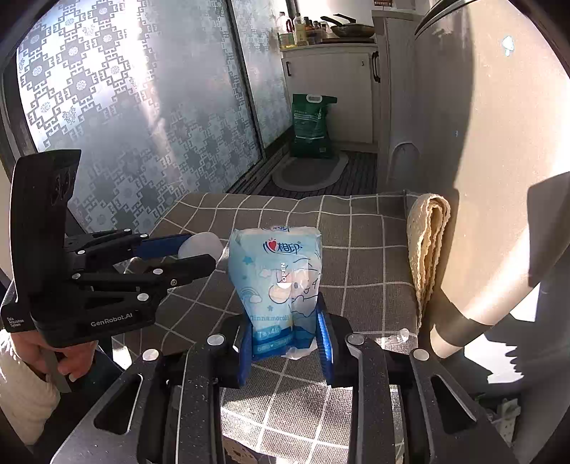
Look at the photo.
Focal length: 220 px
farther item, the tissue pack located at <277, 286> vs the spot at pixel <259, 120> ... The spot at pixel <259, 120>.
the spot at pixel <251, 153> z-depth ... 1048mm.
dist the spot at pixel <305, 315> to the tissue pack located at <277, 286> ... 21mm.
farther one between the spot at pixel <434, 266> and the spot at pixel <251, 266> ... The spot at pixel <434, 266>.
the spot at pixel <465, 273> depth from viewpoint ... 100mm.
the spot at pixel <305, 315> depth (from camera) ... 105mm.
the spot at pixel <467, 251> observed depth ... 102mm.
